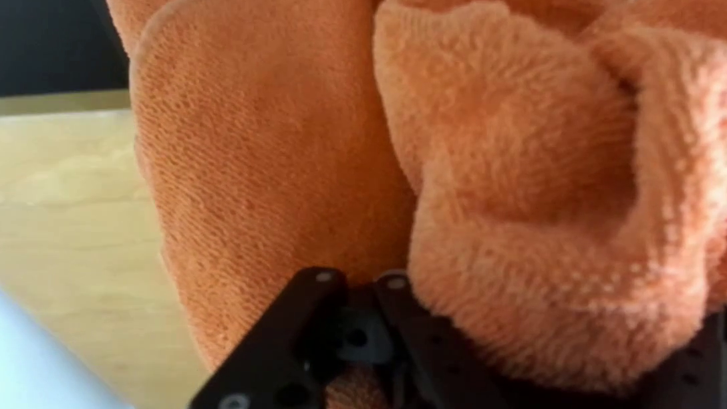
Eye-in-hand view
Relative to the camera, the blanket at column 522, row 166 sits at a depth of 9.6 cm.
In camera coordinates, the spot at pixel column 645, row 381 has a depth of 8.7 cm.
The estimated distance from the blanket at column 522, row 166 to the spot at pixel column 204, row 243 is 9.0 cm.
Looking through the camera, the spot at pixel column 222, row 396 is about 8.5 cm away.
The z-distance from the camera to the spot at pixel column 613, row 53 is 9.4 cm.
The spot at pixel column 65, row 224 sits 34.6 cm from the camera.
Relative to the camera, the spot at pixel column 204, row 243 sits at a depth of 13.9 cm.
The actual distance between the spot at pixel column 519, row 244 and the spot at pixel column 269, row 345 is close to 5.3 cm.
